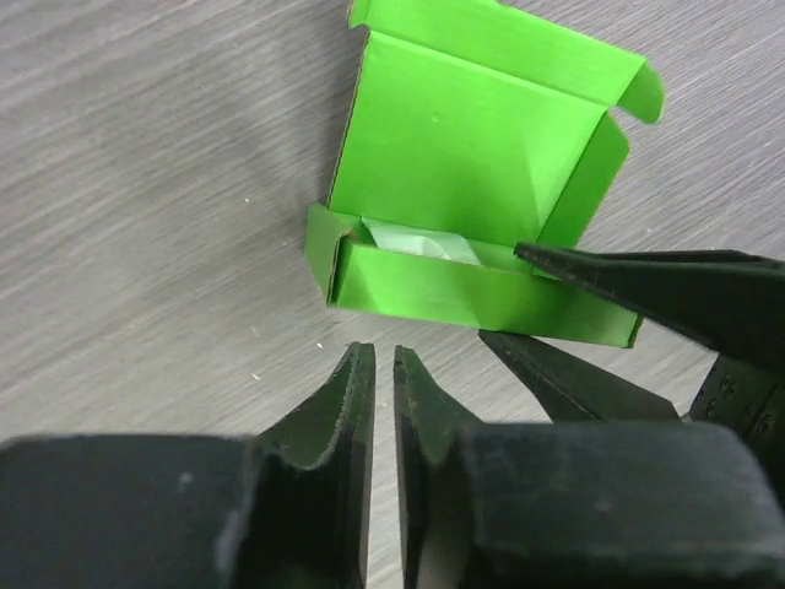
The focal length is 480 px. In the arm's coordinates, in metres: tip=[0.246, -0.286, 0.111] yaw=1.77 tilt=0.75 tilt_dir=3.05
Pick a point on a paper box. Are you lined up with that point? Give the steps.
Paper box: at (466, 147)
Spot straight below the gripper: (333, 302)
Gap right in the picture ~ 0.061 m
Gap up in the picture ~ 0.074 m
Picture right, in the arm's axes = (cos(yaw), sin(yaw)) = (cos(1.77), sin(1.77)) = (-0.198, 0.980)
Picture up, in the arm's axes = (-sin(yaw), cos(yaw)) = (-0.980, -0.198)
Move = gap right * picture right + gap up * picture up = 0.061 * (-0.198, 0.980) + 0.074 * (-0.980, -0.198) = (-0.085, 0.045) m
Goal = tip + move = (0.246, -0.286) + (-0.085, 0.045) = (0.161, -0.241) m
Length of the move = sqrt((-0.085)**2 + 0.045**2) = 0.096 m
Lined up (within 0.02 m)? 0.096 >= 0.02, so no
